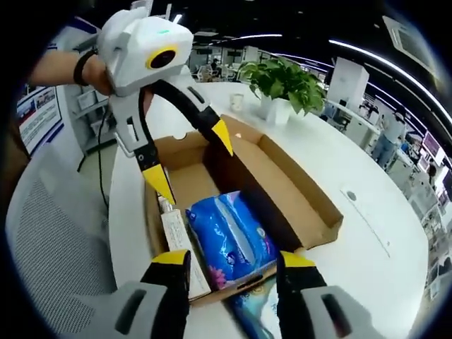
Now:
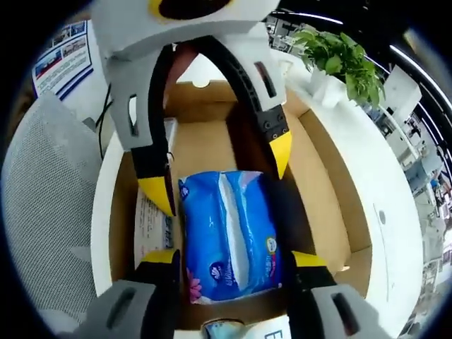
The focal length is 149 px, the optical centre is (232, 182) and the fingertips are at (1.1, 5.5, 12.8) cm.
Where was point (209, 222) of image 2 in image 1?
[217, 229]
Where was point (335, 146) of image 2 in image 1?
[291, 158]
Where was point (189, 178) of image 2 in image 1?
[193, 206]
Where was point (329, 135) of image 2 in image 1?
[283, 151]
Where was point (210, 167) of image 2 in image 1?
[205, 195]
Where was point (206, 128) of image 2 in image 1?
[190, 171]
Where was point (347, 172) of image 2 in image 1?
[306, 175]
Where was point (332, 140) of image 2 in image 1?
[287, 154]
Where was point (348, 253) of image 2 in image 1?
[325, 228]
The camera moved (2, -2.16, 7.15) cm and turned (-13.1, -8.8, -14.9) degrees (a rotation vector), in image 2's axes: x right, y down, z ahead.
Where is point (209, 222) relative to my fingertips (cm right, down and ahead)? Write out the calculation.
Same point in image 1: (217, 229)
Lens distortion: small
With the camera's turn undone = (217, 229) rotated by (13.1, 8.8, 14.9) degrees = (233, 191)
Parallax in y = 191 - 222 = -31 px
Pixels from centre = 191 - 182 = 9 px
Depth = (focal length * move down - pixels from centre * move ahead) / parallax = (149 * (-2.16) - 9 * 7.15) / (-31) = (-321.84 - 64.35) / (-31) = -386.19 / (-31) = 12.5 cm
Right of the camera = (x - centre x) * depth / focal length = (209 - 232) * 12.5 / 149 = -1.9 cm
Down from the camera = (y - centre y) * depth / focal length = (222 - 182) * 12.5 / 149 = 3.4 cm
From the fingertips = (right, down, depth) - fingertips = (-1.9, 3.4, 12.5) - (1.1, 5.5, 12.8) = (-3.0, -2.1, -0.3) cm
Between the fingers? no
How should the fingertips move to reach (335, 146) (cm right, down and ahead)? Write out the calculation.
Same point in image 1: (291, 158)
Lens distortion: too large to triangulate
Depth: about 21.7 cm
Right of the camera: about 18.6 cm
Down from the camera: about -6.5 cm
From the fingertips = (right, down, depth) - fingertips = (18.6, -6.5, 21.7) - (1.1, 5.5, 12.8) = (17.5, -12.0, 8.9) cm
Between the fingers? no
